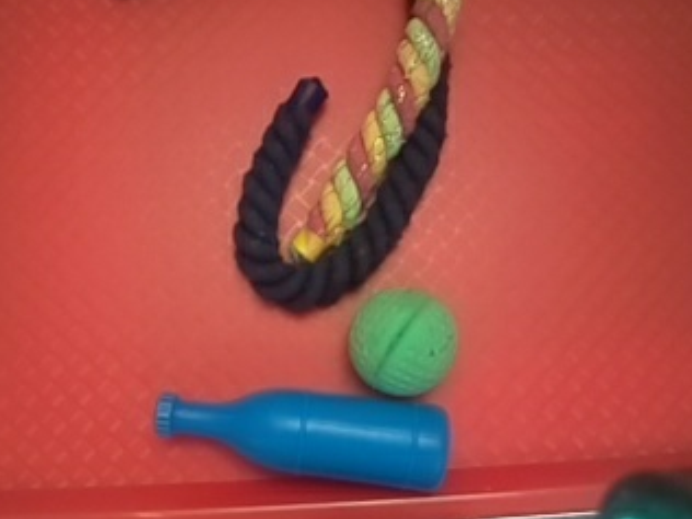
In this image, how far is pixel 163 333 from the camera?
28.7 cm

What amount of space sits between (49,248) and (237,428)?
0.353 ft

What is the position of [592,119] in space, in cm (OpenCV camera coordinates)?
(10.4, -5.9, 31.0)

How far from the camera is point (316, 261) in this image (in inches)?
11.27

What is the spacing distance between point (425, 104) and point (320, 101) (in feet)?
0.140

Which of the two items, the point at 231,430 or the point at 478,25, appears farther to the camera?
the point at 478,25

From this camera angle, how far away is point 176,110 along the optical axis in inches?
11.93

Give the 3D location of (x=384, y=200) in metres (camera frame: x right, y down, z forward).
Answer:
(0.015, -0.023, 0.287)

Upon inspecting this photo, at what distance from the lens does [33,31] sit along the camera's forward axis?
307mm

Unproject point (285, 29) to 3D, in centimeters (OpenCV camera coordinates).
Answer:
(-2.5, -9.7, 31.1)

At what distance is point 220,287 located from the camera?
0.291 m

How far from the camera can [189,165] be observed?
299mm

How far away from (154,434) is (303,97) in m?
0.147

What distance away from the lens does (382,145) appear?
0.935ft

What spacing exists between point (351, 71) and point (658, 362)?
17.5 centimetres

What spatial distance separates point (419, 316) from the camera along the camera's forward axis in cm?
27.3

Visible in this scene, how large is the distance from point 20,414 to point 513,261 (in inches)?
8.20

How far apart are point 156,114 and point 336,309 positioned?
11.0 centimetres

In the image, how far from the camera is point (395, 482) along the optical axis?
26.5cm
